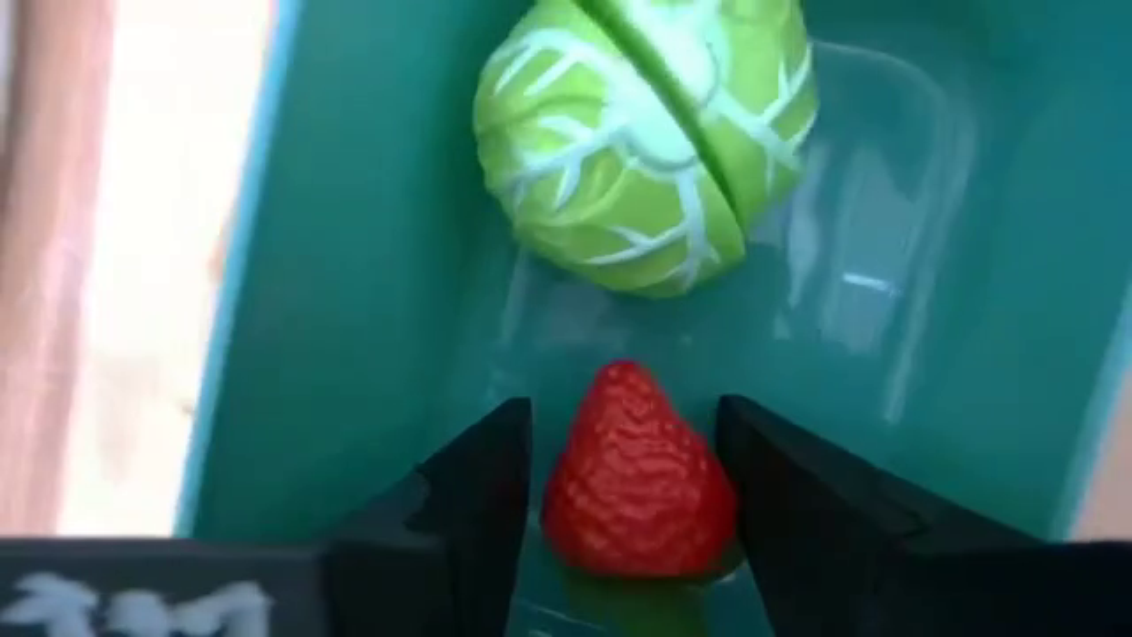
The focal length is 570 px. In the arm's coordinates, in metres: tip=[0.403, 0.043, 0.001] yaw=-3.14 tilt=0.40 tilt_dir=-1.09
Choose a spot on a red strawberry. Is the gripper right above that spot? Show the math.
Red strawberry: at (639, 503)
Going straight down, the gripper lands at: (623, 417)
Gap right in the picture ≈ 0.005 m
Gap up in the picture ≈ -0.010 m
Picture right, in the arm's axes = (cos(yaw), sin(yaw)) = (cos(-3.14), sin(-3.14)) = (-1.000, -0.002)
Picture up, in the arm's axes = (-sin(yaw), cos(yaw)) = (0.002, -1.000)
Move = gap right × picture right + gap up × picture up = 0.005 × (-1.000, -0.002) + (-0.010) × (0.002, -1.000) = (-0.005, 0.010) m
Goal = tip + move = (0.403, 0.043) + (-0.005, 0.010) = (0.398, 0.053) m
Length of the move = √((-0.005)² + 0.010²) = 0.011 m
Lined up (within 0.02 m)? 0.011 < 0.02, so yes
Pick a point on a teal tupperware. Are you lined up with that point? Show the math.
Teal tupperware: at (913, 319)
Going straight down, the gripper lands at: (623, 417)
Gap right in the picture ≈ 0.053 m
Gap up in the picture ≈ 0.019 m
Picture right, in the arm's axes = (cos(yaw), sin(yaw)) = (cos(-3.14), sin(-3.14)) = (-1.000, -0.002)
Picture up, in the arm's axes = (-sin(yaw), cos(yaw)) = (0.002, -1.000)
Move = gap right × picture right + gap up × picture up = 0.053 × (-1.000, -0.002) + 0.019 × (0.002, -1.000) = (-0.053, -0.019) m
Goal = tip + move = (0.403, 0.043) + (-0.053, -0.019) = (0.350, 0.024) m
Length of the move = √((-0.053)² + (-0.019)²) = 0.056 m
Lined up (within 0.02 m)? 0.056 ≥ 0.02, so no
